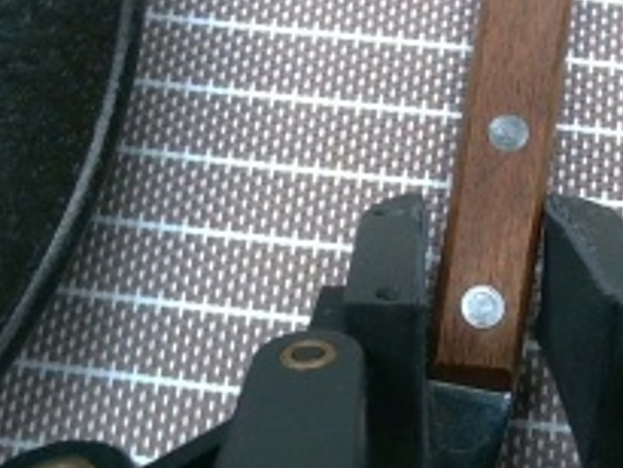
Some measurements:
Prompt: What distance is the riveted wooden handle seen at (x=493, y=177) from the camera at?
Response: about 0.089 m

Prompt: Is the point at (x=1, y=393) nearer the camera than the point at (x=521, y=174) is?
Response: no

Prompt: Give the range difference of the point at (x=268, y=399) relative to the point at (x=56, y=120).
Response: about -0.039 m

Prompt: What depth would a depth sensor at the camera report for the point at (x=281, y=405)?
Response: about 0.064 m

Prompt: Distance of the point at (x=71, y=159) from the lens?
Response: about 0.100 m

